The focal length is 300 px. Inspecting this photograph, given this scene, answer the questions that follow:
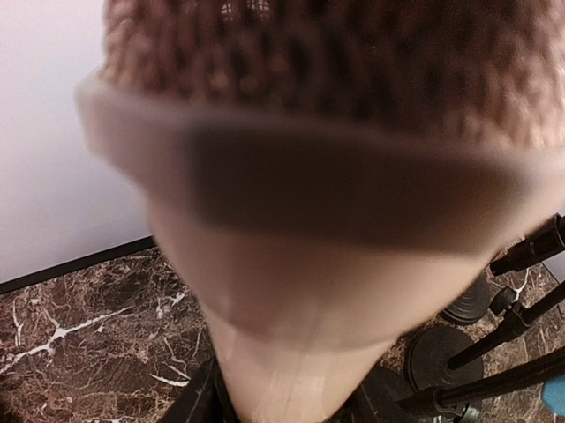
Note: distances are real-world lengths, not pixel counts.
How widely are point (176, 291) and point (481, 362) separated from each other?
39.2 centimetres

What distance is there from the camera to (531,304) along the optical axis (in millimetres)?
355

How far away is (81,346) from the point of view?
0.277 meters

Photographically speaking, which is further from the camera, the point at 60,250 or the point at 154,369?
the point at 60,250

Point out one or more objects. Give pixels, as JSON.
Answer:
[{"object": "beige microphone", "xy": [335, 265]}]

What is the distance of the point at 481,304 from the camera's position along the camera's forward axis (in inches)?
13.42

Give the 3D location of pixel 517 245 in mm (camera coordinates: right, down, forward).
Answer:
(273, 37, 264)

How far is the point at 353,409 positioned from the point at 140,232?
39.4 cm

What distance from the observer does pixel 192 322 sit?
0.320m

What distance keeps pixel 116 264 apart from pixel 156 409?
195 millimetres

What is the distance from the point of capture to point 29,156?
248mm

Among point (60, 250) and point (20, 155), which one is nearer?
point (20, 155)

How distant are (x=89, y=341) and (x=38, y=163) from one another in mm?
209

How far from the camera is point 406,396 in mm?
260

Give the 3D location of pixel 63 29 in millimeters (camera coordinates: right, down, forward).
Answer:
(-190, -164, 190)

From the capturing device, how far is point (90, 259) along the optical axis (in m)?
0.368

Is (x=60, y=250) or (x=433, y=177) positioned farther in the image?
(x=60, y=250)

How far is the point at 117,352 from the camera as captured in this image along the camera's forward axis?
28.1cm
